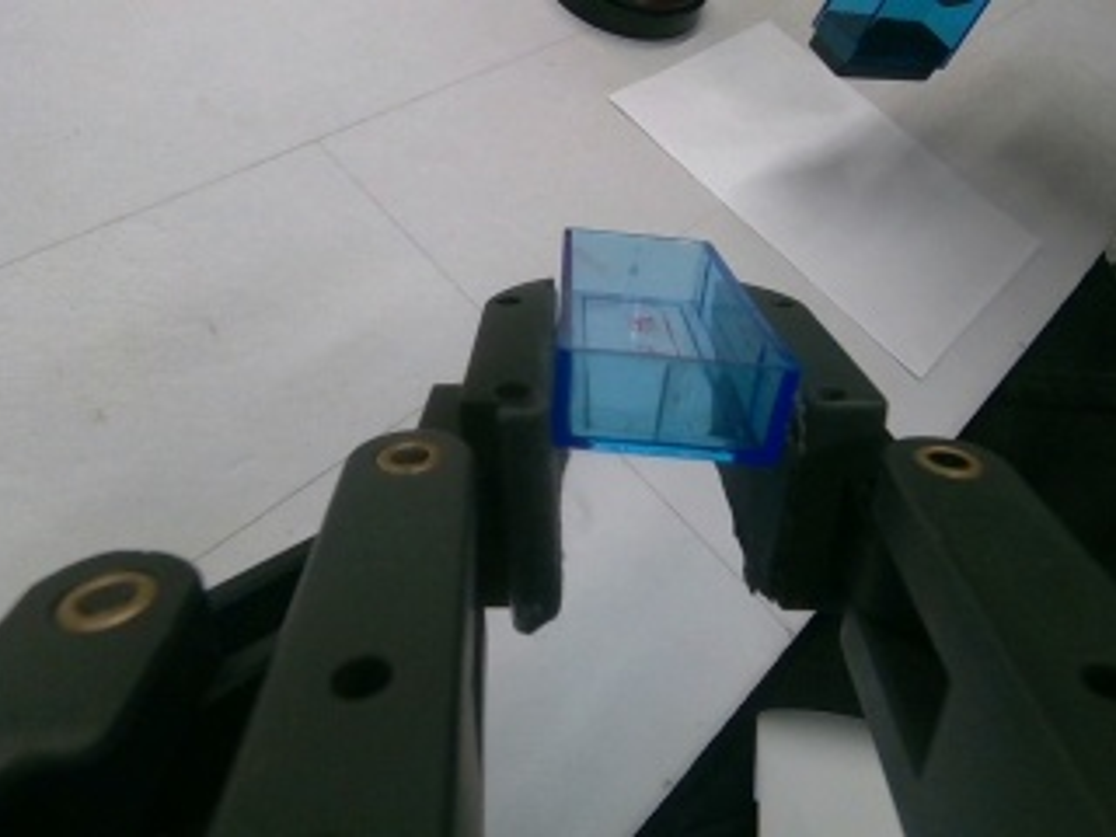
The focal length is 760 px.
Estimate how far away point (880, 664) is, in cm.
8.0
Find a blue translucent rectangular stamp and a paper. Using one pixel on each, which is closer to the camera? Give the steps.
Blue translucent rectangular stamp: at (674, 364), depth ~ 9.2 cm
Paper: at (866, 210), depth ~ 28.3 cm
Compare the depths: 9.2 < 28.3
Answer: blue translucent rectangular stamp
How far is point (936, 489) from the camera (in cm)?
7.6
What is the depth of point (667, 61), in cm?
29.5
